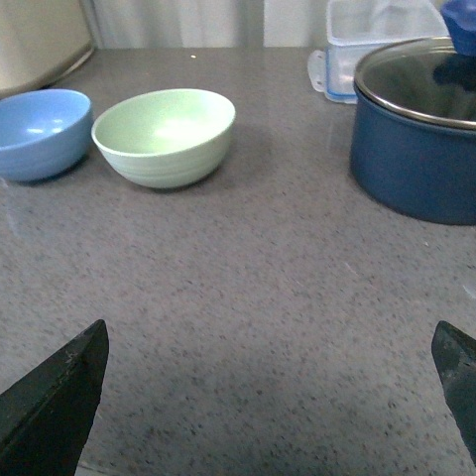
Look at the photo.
1. Measured from the gripper's fingertips, which is closer: the green bowl near (164,139) or the dark blue pot near (439,174)?
The dark blue pot
2. quick one: does the dark blue pot near (439,174) move right or left to get to the blue bowl near (23,151)?
Left
